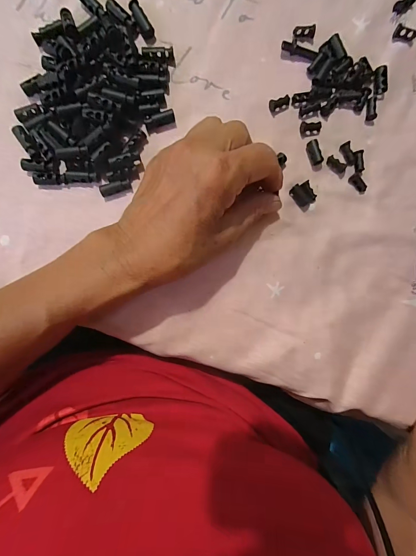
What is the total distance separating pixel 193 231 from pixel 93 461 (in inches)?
5.67

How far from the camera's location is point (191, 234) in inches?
6.93

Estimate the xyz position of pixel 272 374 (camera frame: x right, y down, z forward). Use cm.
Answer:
(5.6, 8.6, 24.0)

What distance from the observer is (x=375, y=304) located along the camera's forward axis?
9.73 inches

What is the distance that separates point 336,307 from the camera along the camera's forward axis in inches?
9.60

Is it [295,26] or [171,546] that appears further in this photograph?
[295,26]

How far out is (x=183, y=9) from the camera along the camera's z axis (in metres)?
0.237

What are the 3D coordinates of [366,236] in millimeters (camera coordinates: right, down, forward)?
(137, -34, 248)

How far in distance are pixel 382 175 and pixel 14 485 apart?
0.335m

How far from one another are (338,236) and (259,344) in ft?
0.378

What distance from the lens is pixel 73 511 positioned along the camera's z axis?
12.8 centimetres

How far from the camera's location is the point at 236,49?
0.789 ft

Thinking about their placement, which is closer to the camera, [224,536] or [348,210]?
[224,536]

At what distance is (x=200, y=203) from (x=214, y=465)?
16.1 centimetres

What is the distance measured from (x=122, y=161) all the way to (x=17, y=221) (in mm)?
97

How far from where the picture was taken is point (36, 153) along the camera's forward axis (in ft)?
0.731

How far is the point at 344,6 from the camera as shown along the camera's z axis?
0.245 meters

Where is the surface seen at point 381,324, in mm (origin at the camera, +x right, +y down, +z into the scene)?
(153, 43, 247)

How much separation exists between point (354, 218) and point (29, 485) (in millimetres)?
290

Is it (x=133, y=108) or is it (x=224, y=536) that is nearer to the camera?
(x=224, y=536)

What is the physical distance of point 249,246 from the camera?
240 millimetres
